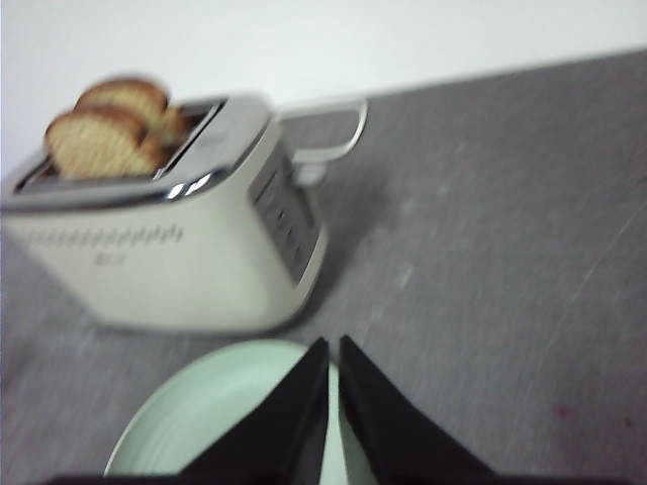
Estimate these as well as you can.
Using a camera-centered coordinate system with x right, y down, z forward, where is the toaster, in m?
(-0.090, 0.003, 0.331)
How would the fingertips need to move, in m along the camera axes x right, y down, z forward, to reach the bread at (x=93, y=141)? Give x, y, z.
(-0.180, -0.104, 0.222)
